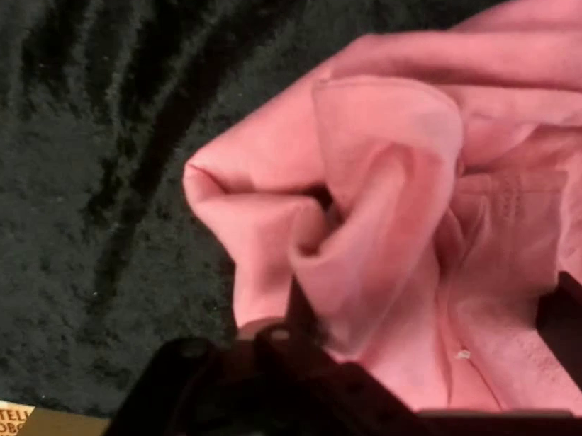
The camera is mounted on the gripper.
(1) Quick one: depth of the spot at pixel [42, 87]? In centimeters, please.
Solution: Depth: 17.9 centimeters.
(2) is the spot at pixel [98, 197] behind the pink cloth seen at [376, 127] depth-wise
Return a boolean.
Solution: True
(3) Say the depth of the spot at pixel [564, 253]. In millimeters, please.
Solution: 158 millimeters.
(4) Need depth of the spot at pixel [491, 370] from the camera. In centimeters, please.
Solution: Around 16.6 centimeters.
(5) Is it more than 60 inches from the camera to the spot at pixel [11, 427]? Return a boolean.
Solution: False
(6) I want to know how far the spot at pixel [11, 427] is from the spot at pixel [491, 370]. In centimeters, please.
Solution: Close to 82.7 centimeters.
